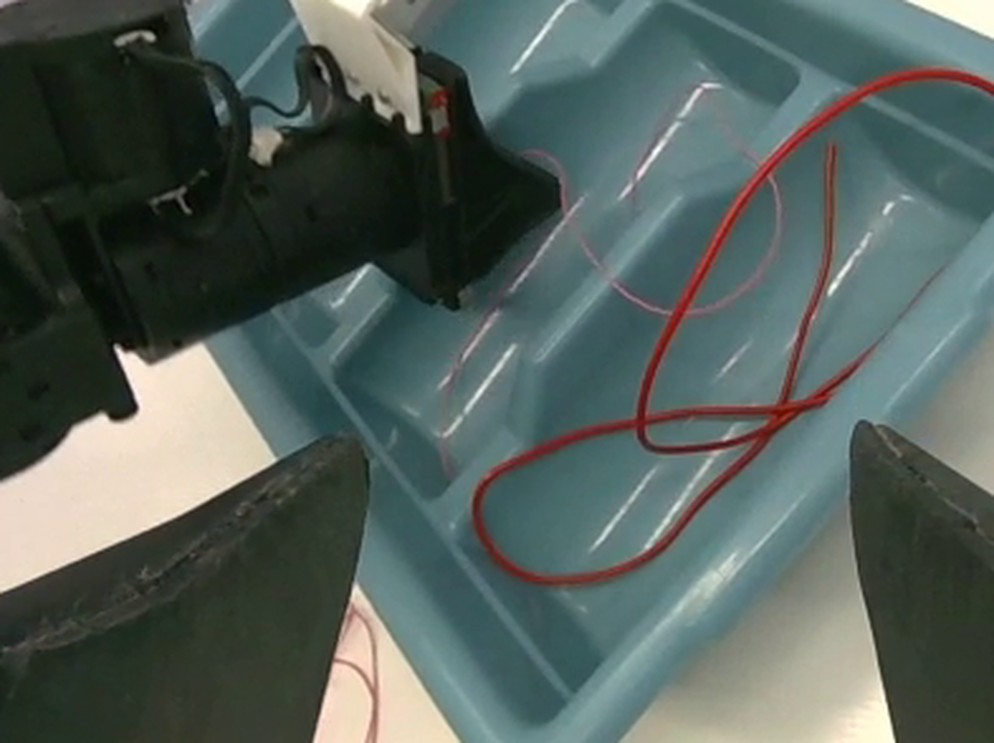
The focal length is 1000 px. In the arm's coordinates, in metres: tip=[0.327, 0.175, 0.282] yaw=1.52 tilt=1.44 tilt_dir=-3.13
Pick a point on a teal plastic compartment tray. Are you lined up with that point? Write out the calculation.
Teal plastic compartment tray: at (638, 41)
Spot straight below the gripper: (970, 722)
Offset right in the picture ~ -0.090 m
Offset up in the picture ~ 0.312 m
Picture right, in the arm's axes = (cos(yaw), sin(yaw)) = (cos(1.52), sin(1.52)) = (0.051, 0.999)
Picture up, in the arm's axes = (-sin(yaw), cos(yaw)) = (-0.999, 0.051)
Move = offset right * picture right + offset up * picture up = -0.090 * (0.051, 0.999) + 0.312 * (-0.999, 0.051) = (-0.316, -0.074) m
New position = tip + move = (0.327, 0.175) + (-0.316, -0.074) = (0.011, 0.101) m
Length of the move = sqrt((-0.316)**2 + (-0.074)**2) = 0.325 m
Lined up (within 0.02 m)? 0.325 >= 0.02, so no
